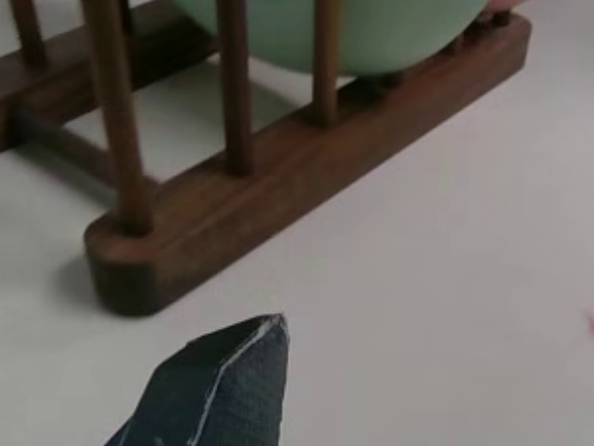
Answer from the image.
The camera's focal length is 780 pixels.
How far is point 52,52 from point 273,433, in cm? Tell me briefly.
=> Measured in 3D, the distance from point 52,52 to point 273,433 is 23.4 centimeters.
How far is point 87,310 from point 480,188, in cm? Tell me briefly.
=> Measured in 3D, the distance from point 87,310 to point 480,188 is 13.4 centimeters.
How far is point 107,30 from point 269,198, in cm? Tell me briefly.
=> Measured in 3D, the distance from point 107,30 to point 269,198 is 7.3 centimeters.
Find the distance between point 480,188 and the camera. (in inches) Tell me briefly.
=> From the lens, point 480,188 is about 10.6 inches away.
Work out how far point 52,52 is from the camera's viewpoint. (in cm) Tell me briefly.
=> From the viewpoint of this photo, point 52,52 is 29.8 centimeters away.
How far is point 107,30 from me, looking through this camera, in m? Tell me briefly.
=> Point 107,30 sits 0.189 meters from the camera.
